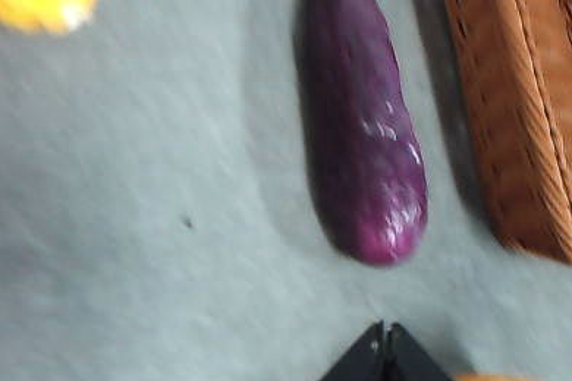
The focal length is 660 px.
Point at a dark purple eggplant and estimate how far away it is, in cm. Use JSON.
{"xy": [361, 116], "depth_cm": 27.0}
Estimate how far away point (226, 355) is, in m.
0.235
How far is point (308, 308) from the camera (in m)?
0.267
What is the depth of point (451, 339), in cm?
32.1
